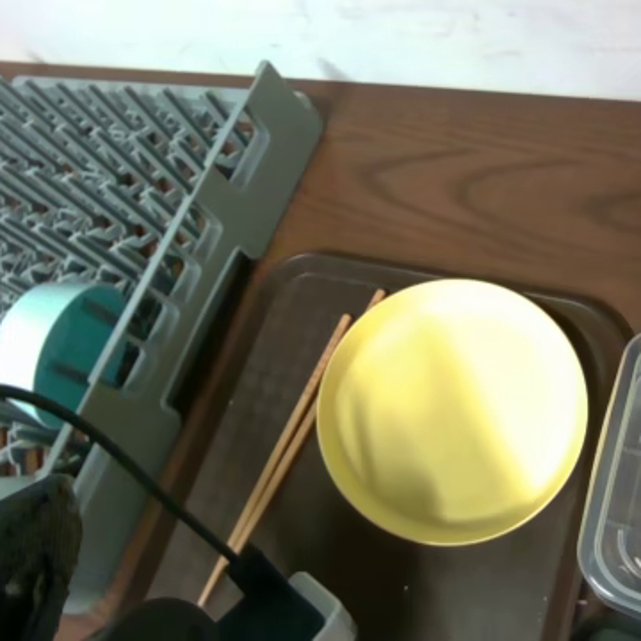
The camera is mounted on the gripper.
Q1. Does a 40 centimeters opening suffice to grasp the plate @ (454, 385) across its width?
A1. yes

